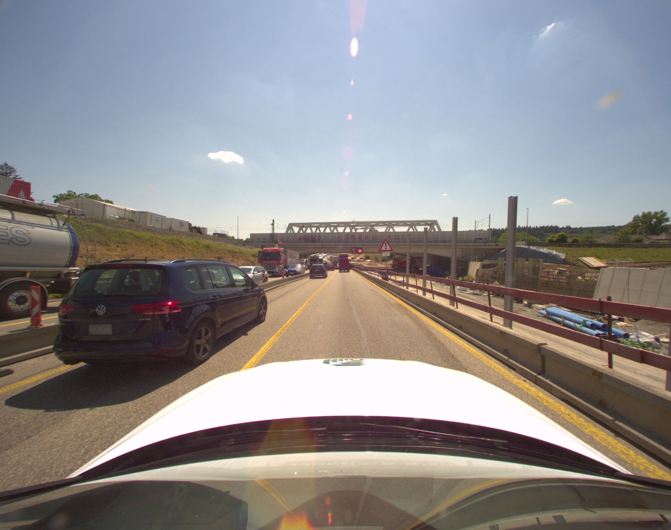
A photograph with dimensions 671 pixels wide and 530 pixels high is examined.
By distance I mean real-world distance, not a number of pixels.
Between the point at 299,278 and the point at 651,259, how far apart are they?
231 feet

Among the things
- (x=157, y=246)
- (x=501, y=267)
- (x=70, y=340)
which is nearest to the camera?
(x=70, y=340)

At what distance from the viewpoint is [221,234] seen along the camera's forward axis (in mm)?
68443

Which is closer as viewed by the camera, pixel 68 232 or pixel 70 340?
pixel 70 340

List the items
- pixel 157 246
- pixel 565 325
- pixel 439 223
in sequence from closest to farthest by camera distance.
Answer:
1. pixel 565 325
2. pixel 157 246
3. pixel 439 223

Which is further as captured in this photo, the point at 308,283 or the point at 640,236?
the point at 640,236

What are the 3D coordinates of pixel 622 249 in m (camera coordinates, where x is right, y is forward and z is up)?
(60.15, 53.53, 3.05)

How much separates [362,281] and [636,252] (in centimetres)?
6711

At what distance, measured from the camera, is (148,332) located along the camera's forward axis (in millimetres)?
2930

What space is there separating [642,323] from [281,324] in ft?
82.8

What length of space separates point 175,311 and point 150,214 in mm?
51128

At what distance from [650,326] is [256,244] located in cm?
7866

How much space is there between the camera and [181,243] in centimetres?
3248

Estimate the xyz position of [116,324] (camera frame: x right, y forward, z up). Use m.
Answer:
(-2.45, 2.76, -0.67)

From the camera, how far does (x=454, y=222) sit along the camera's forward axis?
14.8 meters

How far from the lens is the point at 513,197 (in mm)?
9860

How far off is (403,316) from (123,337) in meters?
6.16

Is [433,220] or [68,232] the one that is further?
[433,220]

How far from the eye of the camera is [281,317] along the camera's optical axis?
7.18 meters

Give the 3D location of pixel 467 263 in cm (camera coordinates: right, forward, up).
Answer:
(3108, 6151, 3)

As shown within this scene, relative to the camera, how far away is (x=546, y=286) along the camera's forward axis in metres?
38.0

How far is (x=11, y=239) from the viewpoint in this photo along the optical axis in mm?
7214

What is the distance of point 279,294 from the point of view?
1304cm
